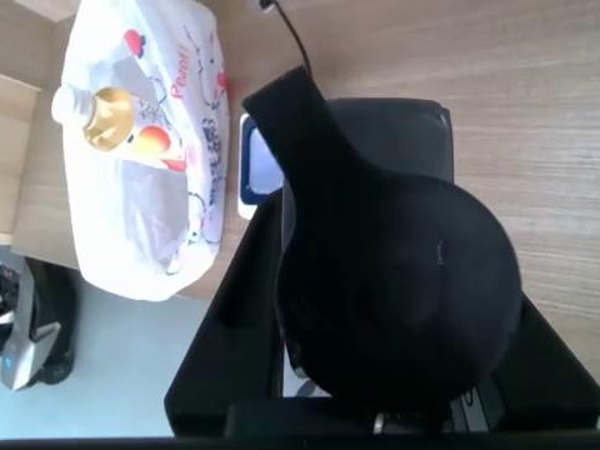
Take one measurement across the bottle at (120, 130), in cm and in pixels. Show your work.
Actual span ≈ 6.5 cm
Opposite edges: (111, 154), (133, 96)
Span in the image = √((133 - 111)² + (154 - 96)²) = 62 px
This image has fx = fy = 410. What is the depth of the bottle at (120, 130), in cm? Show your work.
Depth = focal length × actual span / span in the image = 410 × 6.5 / 62 = 43.0 cm
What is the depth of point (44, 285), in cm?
177.8
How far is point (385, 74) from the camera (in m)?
0.411
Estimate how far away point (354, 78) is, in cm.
43.0
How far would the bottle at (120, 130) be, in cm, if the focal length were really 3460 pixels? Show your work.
Depth = focal length × actual span / span in the image = 3460 × 6.5 / 62 = 362.7 cm
